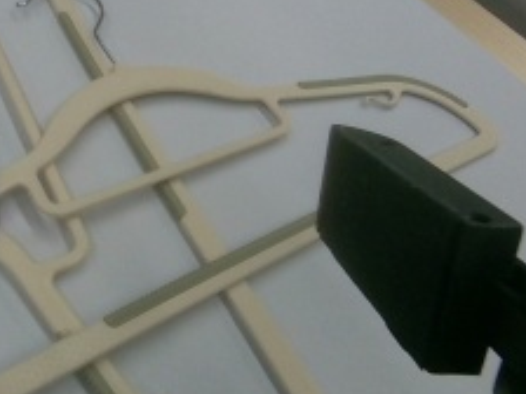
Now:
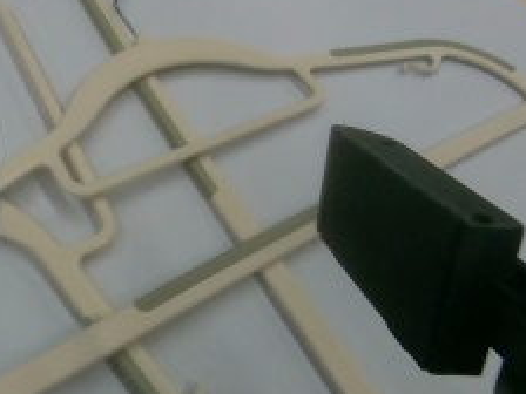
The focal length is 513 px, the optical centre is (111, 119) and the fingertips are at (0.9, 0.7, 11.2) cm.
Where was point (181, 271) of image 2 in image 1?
[149, 289]
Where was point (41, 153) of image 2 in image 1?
[19, 173]
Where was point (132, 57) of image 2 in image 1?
[110, 83]
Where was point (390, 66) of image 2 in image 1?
[353, 99]
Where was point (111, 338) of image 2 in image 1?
[80, 352]
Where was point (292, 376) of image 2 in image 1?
[252, 391]
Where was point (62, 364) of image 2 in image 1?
[32, 377]
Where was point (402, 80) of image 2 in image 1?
[364, 113]
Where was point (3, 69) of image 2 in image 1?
out of view
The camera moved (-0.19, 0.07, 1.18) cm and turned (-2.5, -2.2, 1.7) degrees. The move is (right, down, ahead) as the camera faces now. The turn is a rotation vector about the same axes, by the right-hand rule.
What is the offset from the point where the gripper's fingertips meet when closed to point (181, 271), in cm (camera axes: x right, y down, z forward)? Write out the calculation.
Match in image 1: (149, 289)
Lens distortion: small
Corrected for the turn = (149, 289) rotated by (2.5, 2.2, -1.7) degrees = (173, 264)
Parallax in x = 173 − 181 = -8 px, too small to triangulate
Depth ≈ 21.1 cm
Right of the camera = (x − centre x) × depth ÷ focal length = (181 − 111) × 21.1 ÷ 513 = 2.9 cm
Down from the camera = (y − centre y) × depth ÷ focal length = (271 − 119) × 21.1 ÷ 513 = 6.3 cm
Offset = (right, down, depth) − fingertips = (2.9, 6.3, 21.1) − (0.9, 0.7, 11.2) = (2.0, 5.6, 9.9) cm
Between the fingers? no
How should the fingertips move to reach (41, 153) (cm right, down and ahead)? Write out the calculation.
Match in image 1: (19, 173)
Lens distortion: small
Corrected for the turn = (19, 173) rotated by (2.5, 2.2, -1.7) degrees = (41, 153)
Parallax in x = 41 − 41 = 0 px, too small to triangulate
Depth ≈ 22.9 cm
Right of the camera = (x − centre x) × depth ÷ focal length = (41 − 111) × 22.9 ÷ 513 = -3.1 cm
Down from the camera = (y − centre y) × depth ÷ focal length = (153 − 119) × 22.9 ÷ 513 = 1.5 cm
Offset = (right, down, depth) − fingertips = (-3.1, 1.5, 22.9) − (0.9, 0.7, 11.2) = (-4.0, 0.8, 11.7) cm
Between the fingers? no
